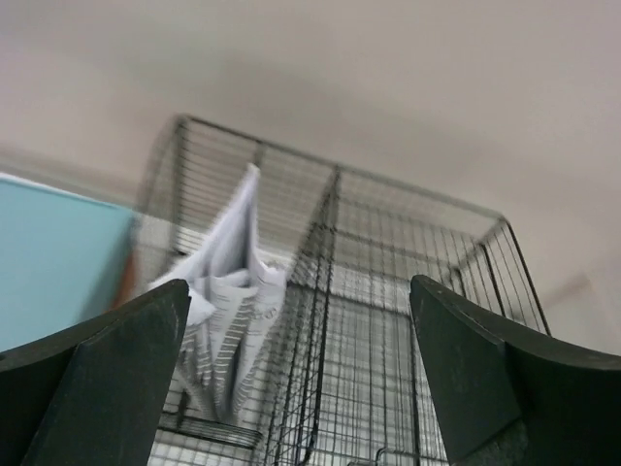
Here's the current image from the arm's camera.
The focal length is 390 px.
1. Need depth of the teal drawer box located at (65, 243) from the camera.
1) 69.6 cm
2) 37.8 cm
2)
2. Is the teal drawer box left or right of the robot hand?
1) left
2) right
1)
